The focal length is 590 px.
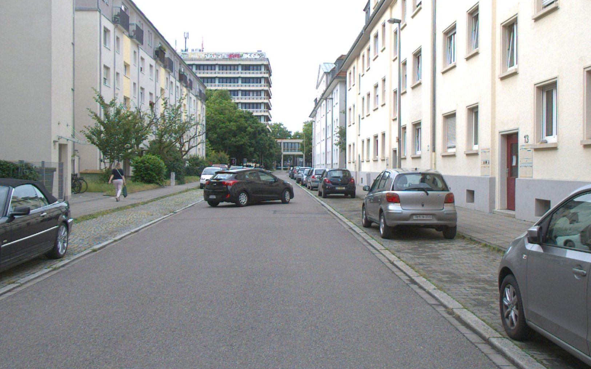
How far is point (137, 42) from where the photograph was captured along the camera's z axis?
5273 centimetres

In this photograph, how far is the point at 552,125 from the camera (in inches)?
574

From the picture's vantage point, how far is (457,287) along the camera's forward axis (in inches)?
303

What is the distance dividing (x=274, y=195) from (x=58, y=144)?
29.5 feet

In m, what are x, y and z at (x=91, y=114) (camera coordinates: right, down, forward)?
(-14.69, -4.77, 42.05)

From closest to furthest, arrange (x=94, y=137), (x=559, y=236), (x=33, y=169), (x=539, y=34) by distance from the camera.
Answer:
(x=559, y=236) → (x=539, y=34) → (x=33, y=169) → (x=94, y=137)

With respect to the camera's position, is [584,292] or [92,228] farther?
[92,228]

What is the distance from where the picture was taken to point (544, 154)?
46.6 feet

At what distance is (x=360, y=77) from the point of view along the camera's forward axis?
45.0 metres

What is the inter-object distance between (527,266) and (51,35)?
2211 cm

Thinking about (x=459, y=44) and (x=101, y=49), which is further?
(x=101, y=49)

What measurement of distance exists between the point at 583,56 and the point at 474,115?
746 cm

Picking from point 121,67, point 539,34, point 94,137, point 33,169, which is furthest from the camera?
point 121,67

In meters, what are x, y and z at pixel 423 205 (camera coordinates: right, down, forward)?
(2.77, 0.43, 12.75)

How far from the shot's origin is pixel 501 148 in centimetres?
1730

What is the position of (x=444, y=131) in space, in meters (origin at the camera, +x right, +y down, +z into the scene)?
(5.81, -1.97, 22.81)

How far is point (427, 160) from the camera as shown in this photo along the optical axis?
80.4 ft

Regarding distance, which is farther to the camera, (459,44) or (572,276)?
(459,44)

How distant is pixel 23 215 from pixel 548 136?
11865mm

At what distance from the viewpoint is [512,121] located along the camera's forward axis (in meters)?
16.5

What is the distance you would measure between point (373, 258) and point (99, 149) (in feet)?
118

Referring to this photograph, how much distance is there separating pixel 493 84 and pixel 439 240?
22.7ft

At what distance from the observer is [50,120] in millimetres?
22963
